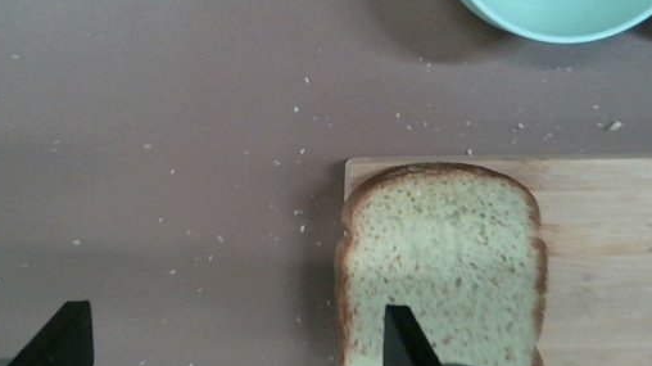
<question>Is the wooden cutting board at (610, 344) higher or lower than the gripper's aim point in the wrist camera, and by what distance?
A) down by 72 mm B) up by 72 mm</question>
<answer>A) down by 72 mm</answer>
<question>How much distance separates the camera from the wooden cutting board at (610, 344)?
A) 197 mm B) 279 mm</question>
<answer>B) 279 mm</answer>
<question>The wooden cutting board at (610, 344), left of the hand or right of it?
A) left B) right</question>
<answer>B) right</answer>
